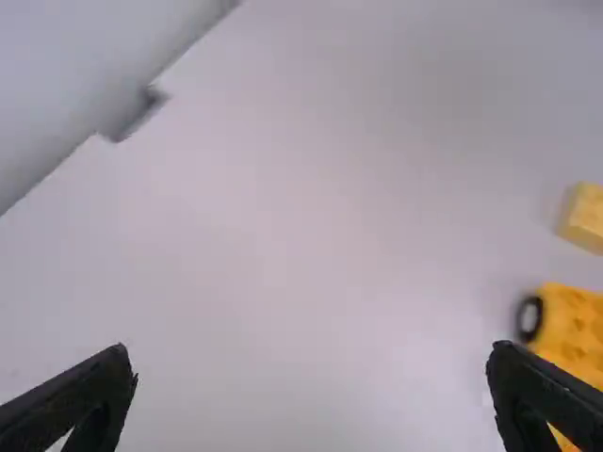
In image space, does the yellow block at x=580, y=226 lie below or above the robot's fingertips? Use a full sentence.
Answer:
The yellow block at x=580, y=226 appears above the robot's fingertips in the picture.
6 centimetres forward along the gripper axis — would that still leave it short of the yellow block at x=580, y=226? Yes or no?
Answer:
yes
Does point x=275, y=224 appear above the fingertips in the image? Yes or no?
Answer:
Yes.
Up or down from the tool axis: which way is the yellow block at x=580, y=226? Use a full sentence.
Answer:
The gripper should go down.
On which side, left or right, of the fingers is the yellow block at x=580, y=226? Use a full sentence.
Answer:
The yellow block at x=580, y=226 lies to the gripper's right.
